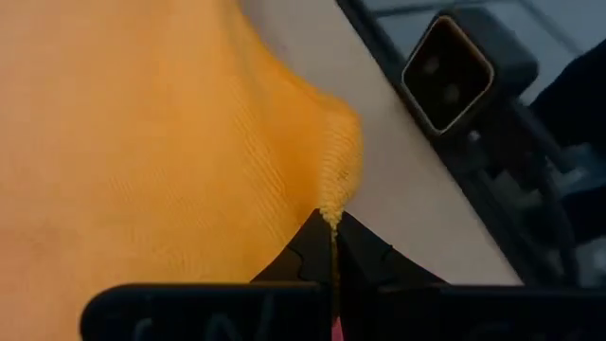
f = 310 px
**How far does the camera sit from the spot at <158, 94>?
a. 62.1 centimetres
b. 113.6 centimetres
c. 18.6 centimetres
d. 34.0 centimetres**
c

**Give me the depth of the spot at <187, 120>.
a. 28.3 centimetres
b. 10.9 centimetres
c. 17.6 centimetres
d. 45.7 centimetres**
c

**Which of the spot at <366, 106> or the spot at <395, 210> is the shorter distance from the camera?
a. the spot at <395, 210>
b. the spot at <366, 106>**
a

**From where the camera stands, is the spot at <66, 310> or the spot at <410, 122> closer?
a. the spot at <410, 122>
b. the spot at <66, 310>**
b

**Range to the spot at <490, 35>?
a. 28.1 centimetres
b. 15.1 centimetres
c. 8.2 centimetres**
b

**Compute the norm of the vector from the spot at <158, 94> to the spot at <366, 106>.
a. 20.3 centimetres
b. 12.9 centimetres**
b

